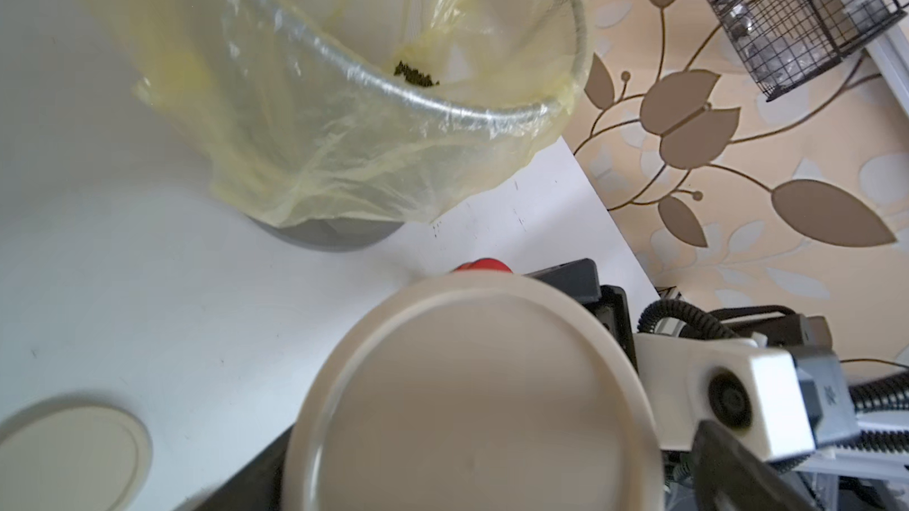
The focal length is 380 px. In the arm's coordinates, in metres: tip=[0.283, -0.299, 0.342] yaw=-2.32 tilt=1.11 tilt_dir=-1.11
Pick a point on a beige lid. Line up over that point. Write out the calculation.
Beige lid: pixel (469, 428)
Spot straight below the gripper: (293, 457)
Error right in the picture ≈ -0.017 m (as if seen from straight overhead; perspective puts the point's pixel right of the landing spot)
Error up in the picture ≈ 0.002 m
Picture right, in the arm's axes = (cos(yaw), sin(yaw)) = (cos(-2.32), sin(-2.32)) = (-0.681, -0.732)
Picture up, in the arm's axes = (-sin(yaw), cos(yaw)) = (0.732, -0.681)
Move = error right × picture right + error up × picture up = -0.017 × (-0.681, -0.732) + 0.002 × (0.732, -0.681) = (0.013, 0.011) m
Target = tip + move = (0.283, -0.299) + (0.013, 0.011) = (0.296, -0.288) m
Length of the move = √(0.013² + 0.011²) = 0.017 m
Lined up to begin with (within 0.02 m)? 0.017 < 0.02, so yes
